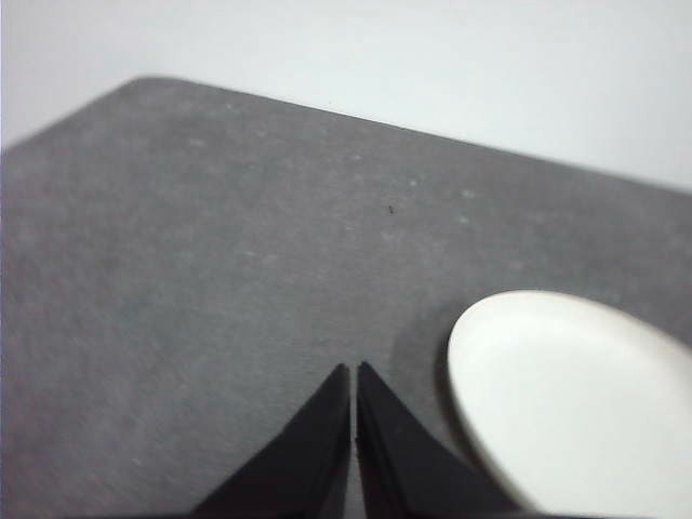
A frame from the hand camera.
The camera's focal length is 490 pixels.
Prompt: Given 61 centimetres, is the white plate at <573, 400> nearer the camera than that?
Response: yes

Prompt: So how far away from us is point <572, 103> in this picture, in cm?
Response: ~68.6 centimetres

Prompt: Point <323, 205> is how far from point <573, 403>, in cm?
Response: ~26.4 centimetres

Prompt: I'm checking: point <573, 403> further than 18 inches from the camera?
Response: no

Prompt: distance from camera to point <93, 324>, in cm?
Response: ~27.5 centimetres

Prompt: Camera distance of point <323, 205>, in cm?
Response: ~45.7 centimetres

